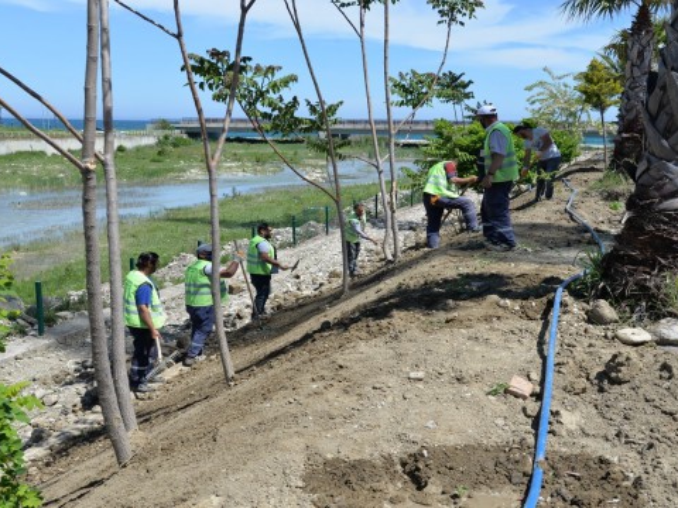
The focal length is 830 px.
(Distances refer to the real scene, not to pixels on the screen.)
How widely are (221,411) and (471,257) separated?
3.68 metres

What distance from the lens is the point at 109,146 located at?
570 centimetres

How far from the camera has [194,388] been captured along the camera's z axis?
8.36m

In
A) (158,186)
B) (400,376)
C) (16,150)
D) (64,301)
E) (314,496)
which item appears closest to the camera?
(314,496)

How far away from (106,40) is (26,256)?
16.8 meters

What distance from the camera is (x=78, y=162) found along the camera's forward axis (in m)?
5.07

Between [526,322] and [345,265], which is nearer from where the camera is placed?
[526,322]

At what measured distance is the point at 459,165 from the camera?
1642 cm

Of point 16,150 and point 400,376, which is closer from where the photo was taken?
point 400,376

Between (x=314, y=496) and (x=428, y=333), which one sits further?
(x=428, y=333)

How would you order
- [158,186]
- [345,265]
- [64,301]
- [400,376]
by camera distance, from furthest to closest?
[158,186]
[64,301]
[345,265]
[400,376]

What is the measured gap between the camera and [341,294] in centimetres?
1118

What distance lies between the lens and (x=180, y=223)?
25275 mm

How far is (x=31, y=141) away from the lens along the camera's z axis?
6506cm

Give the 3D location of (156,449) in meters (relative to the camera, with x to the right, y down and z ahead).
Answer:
(-1.26, 1.35, 5.78)

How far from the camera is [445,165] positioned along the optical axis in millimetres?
11059

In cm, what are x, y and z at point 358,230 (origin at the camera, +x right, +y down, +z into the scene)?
(30, -37, 1324)

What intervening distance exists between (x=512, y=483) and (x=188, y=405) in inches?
150

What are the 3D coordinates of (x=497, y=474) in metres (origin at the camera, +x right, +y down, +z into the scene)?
(0.87, 1.22, 4.56)

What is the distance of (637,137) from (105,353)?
1460 cm

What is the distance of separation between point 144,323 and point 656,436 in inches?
216

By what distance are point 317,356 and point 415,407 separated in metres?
1.59

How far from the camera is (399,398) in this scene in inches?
210
